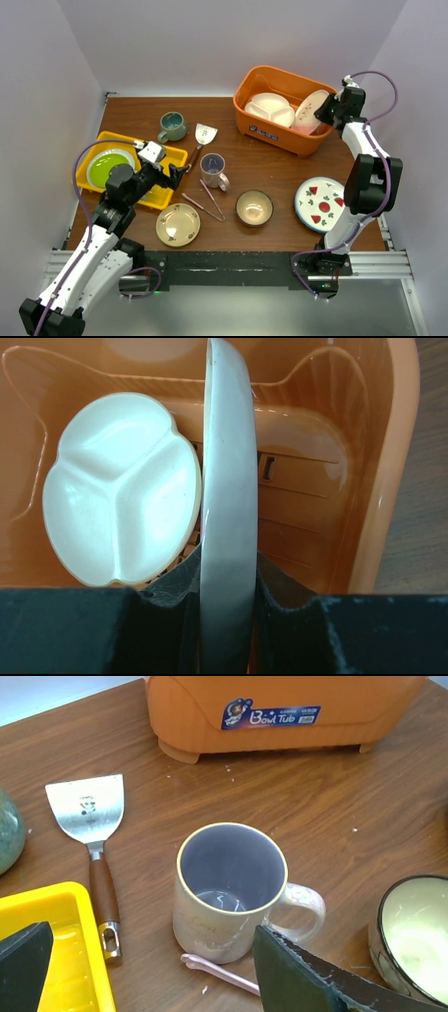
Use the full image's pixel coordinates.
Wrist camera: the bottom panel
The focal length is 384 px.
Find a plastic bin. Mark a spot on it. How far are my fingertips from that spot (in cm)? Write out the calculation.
Where the fingertips would meet: at (151, 934), depth ~ 14.8 cm
Plastic bin: at (293, 690), depth ~ 42.6 cm
Ahead = object depth - fingertip depth = 42.6 - 14.8 = 27.8 cm
Right of the fingertips ~ 14.4 cm
Down from the fingertips ~ -22.7 cm
Straight-line distance = sqrt(ahead**2 + right**2 + down**2) = sqrt(27.8**2 + 14.4**2 + (-22.7)**2) = 38.7 cm
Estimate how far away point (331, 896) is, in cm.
41.8
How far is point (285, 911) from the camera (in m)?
0.344
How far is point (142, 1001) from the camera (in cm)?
35.2
